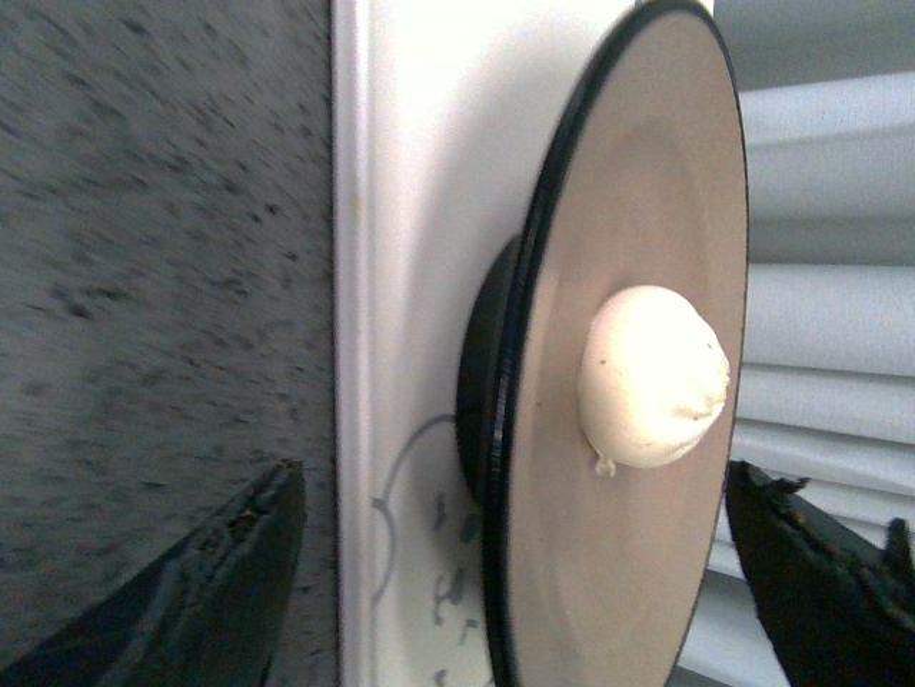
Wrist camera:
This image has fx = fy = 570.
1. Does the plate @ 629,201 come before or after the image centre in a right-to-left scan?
before
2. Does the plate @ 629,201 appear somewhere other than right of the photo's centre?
no
